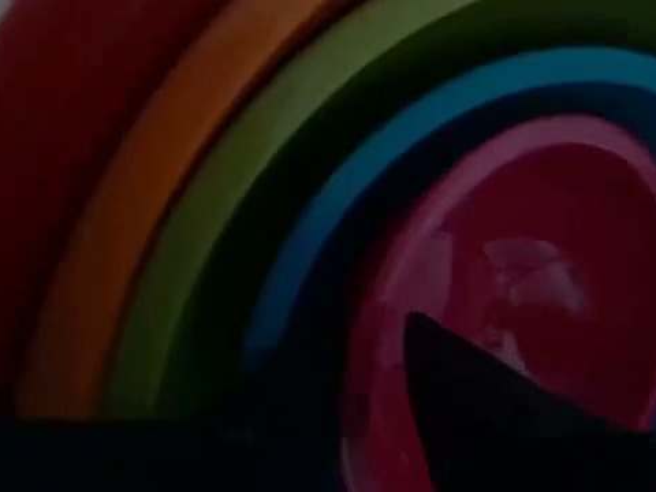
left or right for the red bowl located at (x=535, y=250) Right
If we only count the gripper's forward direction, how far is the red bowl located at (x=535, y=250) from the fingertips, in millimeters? 27 millimeters
